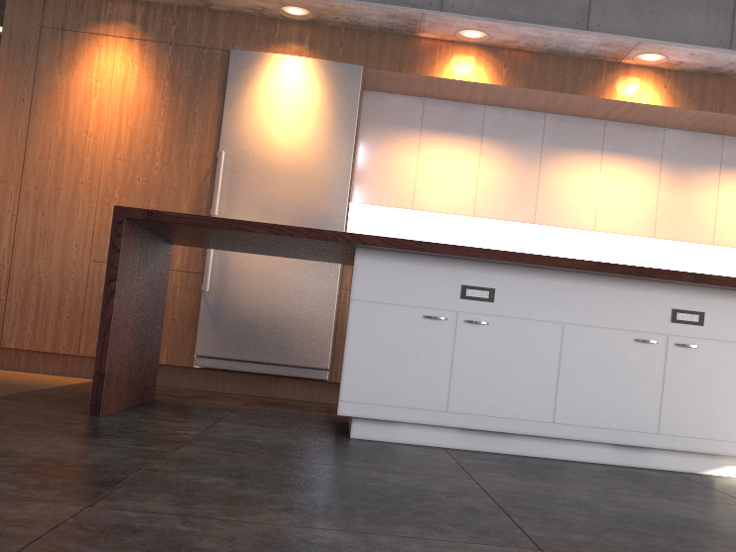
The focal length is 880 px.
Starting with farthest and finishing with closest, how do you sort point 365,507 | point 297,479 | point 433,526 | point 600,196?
1. point 600,196
2. point 297,479
3. point 365,507
4. point 433,526

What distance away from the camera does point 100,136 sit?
632cm

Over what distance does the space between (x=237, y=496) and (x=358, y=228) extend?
4.81m

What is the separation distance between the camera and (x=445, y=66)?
6436 millimetres

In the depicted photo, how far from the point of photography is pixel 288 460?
10.6 feet

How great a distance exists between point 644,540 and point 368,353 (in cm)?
198

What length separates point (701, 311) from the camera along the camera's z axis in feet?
13.9

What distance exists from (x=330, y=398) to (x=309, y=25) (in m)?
2.70

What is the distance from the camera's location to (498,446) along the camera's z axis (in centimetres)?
421

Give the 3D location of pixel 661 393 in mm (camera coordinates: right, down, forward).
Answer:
(1419, 571, 4186)

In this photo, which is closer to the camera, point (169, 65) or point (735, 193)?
point (169, 65)

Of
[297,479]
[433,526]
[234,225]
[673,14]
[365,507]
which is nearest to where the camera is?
[433,526]

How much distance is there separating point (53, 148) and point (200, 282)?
55.2 inches

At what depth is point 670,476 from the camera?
3978 millimetres

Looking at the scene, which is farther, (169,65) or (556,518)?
(169,65)

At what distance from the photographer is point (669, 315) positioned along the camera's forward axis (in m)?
4.22

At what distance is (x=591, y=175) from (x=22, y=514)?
578 cm

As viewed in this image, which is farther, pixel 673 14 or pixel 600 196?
pixel 600 196

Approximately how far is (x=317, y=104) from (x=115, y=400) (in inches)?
114

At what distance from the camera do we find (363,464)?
3.32 metres

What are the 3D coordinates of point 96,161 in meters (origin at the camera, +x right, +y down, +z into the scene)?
(-1.91, -0.81, 6.31)

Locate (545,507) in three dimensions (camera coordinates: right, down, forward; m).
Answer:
(0.56, 0.74, 2.74)

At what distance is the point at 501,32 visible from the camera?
6161mm
